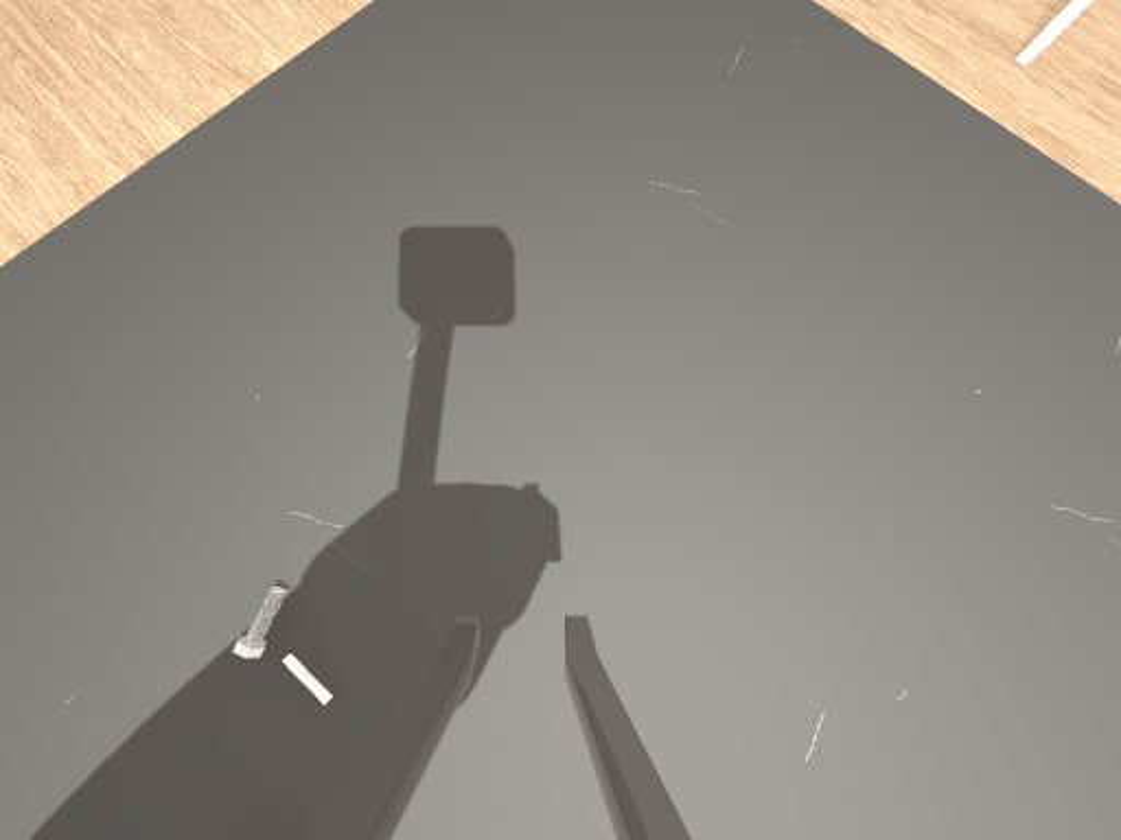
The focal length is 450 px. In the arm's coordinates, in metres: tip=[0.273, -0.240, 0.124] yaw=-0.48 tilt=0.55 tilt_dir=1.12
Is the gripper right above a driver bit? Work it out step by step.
Driver bit: at (307, 679)
Where the gripper would land: (541, 578)
Offset right in the image: about -0.144 m
Offset up in the image: about -0.059 m
Image right, in the arm's axes = (cos(yaw), sin(yaw)) = (cos(-0.48), sin(-0.48)) = (0.887, -0.462)
Image up, in the arm's axes = (-sin(yaw), cos(yaw)) = (0.462, 0.887)
Move = offset right * image right + offset up * image up = -0.144 * (0.887, -0.462) + (-0.059) * (0.462, 0.887) = (-0.155, 0.014) m
Goal = tip + move = (0.273, -0.240) + (-0.155, 0.014) = (0.118, -0.226) m
Length of the move = sqrt((-0.155)^2 + 0.014^2) = 0.156 m
Lined up (within 0.02 m)? 0.156 >= 0.02, so no
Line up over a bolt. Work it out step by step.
Bolt: at (261, 626)
Where the gripper would land: (541, 578)
Offset right in the image: about -0.174 m
Offset up in the image: about -0.027 m
Image right, in the arm's axes = (cos(yaw), sin(yaw)) = (cos(-0.48), sin(-0.48)) = (0.887, -0.462)
Image up, in the arm's axes = (-sin(yaw), cos(yaw)) = (0.462, 0.887)
Move = offset right * image right + offset up * image up = -0.174 * (0.887, -0.462) + (-0.027) * (0.462, 0.887) = (-0.167, 0.056) m
Goal = tip + move = (0.273, -0.240) + (-0.167, 0.056) = (0.106, -0.184) m
Length of the move = sqrt((-0.167)^2 + 0.056^2) = 0.176 m
Lined up to begin with (within 0.02 m)? 0.176 >= 0.02, so no
